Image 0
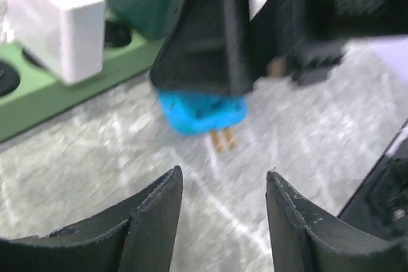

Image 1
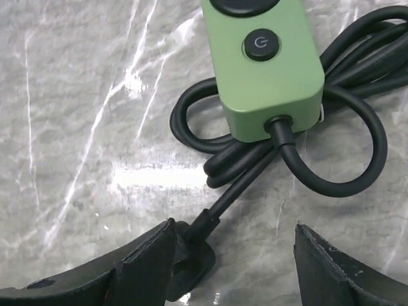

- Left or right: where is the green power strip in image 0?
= left
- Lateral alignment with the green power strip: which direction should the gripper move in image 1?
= right
